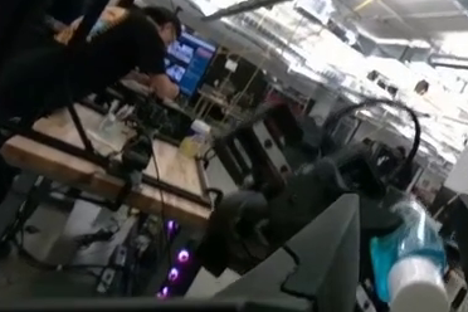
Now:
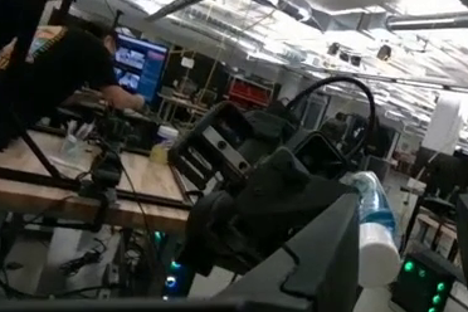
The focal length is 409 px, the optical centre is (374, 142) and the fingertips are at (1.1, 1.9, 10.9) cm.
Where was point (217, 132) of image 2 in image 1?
[266, 130]
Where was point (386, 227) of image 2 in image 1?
[435, 268]
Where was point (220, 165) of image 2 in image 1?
[261, 165]
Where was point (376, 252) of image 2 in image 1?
[424, 293]
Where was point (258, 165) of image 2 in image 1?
[300, 172]
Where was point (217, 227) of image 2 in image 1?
[241, 228]
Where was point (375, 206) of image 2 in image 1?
[421, 241]
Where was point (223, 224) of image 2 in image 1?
[248, 226]
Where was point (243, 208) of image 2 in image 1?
[275, 213]
